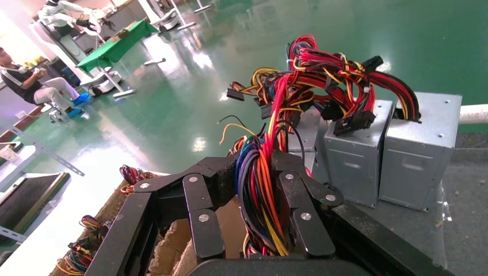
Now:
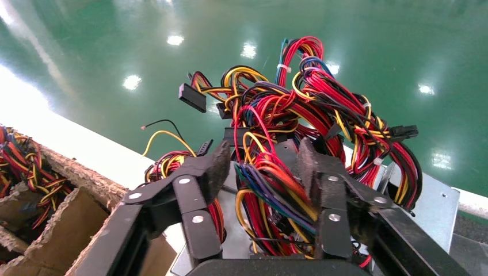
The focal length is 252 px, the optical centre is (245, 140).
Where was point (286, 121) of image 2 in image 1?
[303, 94]
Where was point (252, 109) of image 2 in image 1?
[272, 89]
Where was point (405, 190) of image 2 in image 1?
[406, 107]
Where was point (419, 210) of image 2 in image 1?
[425, 118]
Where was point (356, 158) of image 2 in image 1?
[351, 94]
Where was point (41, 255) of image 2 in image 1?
[172, 242]
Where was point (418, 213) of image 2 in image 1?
[424, 120]
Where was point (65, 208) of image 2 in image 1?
hidden
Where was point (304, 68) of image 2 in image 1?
[297, 52]
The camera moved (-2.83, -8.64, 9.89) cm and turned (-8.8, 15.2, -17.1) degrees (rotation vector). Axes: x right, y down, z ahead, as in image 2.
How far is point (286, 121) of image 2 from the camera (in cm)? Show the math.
Same point in image 1: (303, 94)
Lens distortion: small
Without the rotation = (303, 94) rotated by (8.8, -15.2, 17.1) degrees = (254, 65)
Disparity in y = 65 − 121 = -56 px
Pixels from centre = 65 − 140 = -75 px
Depth = (focal length × move down − pixels from centre × move ahead) / disparity = (252 × (-8.64) − (-75) × 9.89) / (-56) = (-2177.28 − (-741.75)) / (-56) = -1435.53 / (-56) = 25.6 cm
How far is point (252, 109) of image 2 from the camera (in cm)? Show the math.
Same point in image 1: (272, 89)
Lens distortion: small
Without the rotation = (272, 89) rotated by (8.8, -15.2, 17.1) degrees = (226, 48)
Disparity in y = 48 − 109 = -61 px
Pixels from centre = 48 − 140 = -92 px
Depth = (focal length × move down − pixels from centre × move ahead) / disparity = (252 × (-8.64) − (-92) × 9.89) / (-61) = (-2177.28 − (-909.88)) / (-61) = -1267.4 / (-61) = 20.8 cm
